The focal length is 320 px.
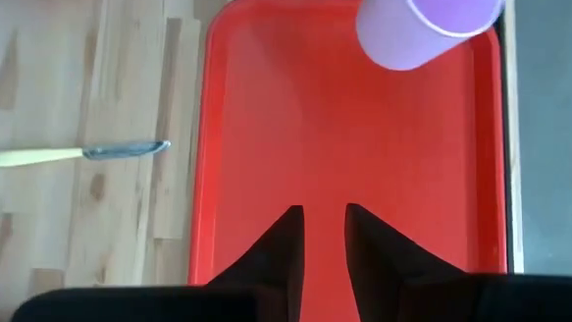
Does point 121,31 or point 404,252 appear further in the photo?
point 121,31

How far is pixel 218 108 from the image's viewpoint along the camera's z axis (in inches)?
15.52

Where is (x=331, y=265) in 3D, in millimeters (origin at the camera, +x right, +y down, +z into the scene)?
(53, 123, 374)

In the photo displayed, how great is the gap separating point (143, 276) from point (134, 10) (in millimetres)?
339

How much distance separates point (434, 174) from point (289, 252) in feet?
1.191

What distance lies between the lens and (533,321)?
1.38 inches

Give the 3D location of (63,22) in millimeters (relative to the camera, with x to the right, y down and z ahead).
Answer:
(-292, -182, 420)

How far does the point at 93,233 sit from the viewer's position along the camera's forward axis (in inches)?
15.21

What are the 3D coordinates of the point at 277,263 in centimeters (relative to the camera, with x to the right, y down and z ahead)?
(-0.2, 2.1, 6.5)

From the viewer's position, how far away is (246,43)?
16.13 inches

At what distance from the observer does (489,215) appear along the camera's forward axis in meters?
0.365

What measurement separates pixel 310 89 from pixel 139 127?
0.219 meters

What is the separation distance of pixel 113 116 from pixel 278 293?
419 mm

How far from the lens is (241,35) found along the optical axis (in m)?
0.411

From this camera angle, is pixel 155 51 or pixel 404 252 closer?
pixel 404 252

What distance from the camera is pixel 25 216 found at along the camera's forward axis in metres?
0.390

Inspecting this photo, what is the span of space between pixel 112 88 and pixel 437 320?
451 millimetres

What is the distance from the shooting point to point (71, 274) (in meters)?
0.381

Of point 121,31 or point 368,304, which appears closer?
point 368,304

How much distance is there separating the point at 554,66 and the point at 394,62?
0.286m

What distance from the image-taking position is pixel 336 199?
38.4 centimetres
